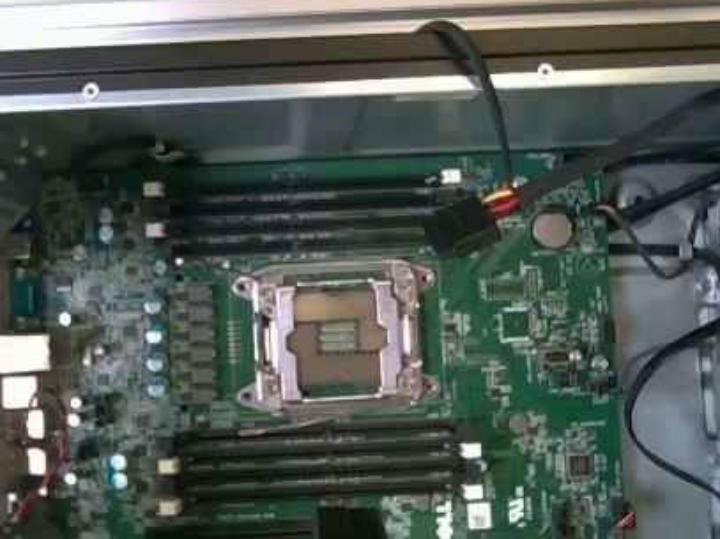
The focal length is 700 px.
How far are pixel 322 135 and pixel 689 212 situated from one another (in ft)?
0.69

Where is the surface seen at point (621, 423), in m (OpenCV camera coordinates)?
(0.135, 0.080, 0.375)

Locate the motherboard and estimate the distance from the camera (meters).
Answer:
[528, 347], 0.368 meters

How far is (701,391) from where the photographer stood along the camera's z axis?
0.39 metres

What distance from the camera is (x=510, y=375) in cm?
36.7

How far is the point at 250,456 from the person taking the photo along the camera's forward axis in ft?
1.15

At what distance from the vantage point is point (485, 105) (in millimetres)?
267

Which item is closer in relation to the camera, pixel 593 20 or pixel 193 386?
pixel 193 386

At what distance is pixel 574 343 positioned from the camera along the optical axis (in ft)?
1.22

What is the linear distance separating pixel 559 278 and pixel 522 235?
0.096 feet

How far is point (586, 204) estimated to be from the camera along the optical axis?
0.37 m

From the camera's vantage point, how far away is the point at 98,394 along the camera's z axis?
1.128ft

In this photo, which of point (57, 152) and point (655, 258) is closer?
point (57, 152)

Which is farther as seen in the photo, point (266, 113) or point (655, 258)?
point (655, 258)

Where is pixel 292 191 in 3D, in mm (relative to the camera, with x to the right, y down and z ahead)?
(-35, -40, 358)

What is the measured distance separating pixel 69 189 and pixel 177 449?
0.14 m

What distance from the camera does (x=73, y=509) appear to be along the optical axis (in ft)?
1.13

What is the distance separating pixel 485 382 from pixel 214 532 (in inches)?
6.20
